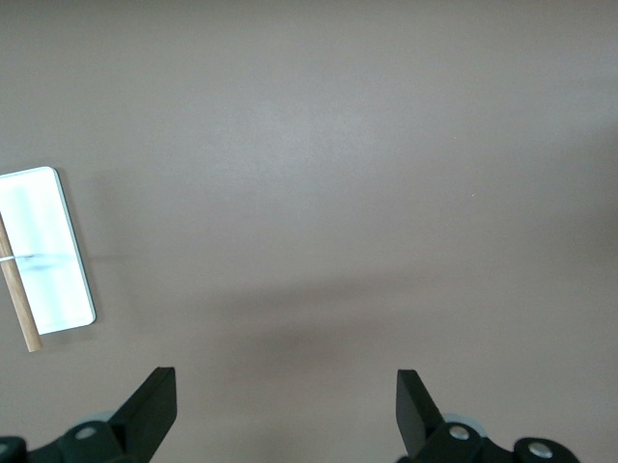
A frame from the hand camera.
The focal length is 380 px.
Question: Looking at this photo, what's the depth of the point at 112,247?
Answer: About 21.7 inches.

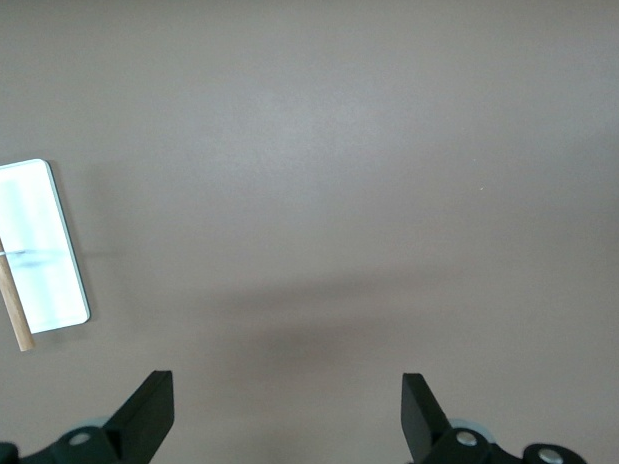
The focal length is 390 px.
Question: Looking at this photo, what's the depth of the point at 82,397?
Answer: About 23.0 inches.

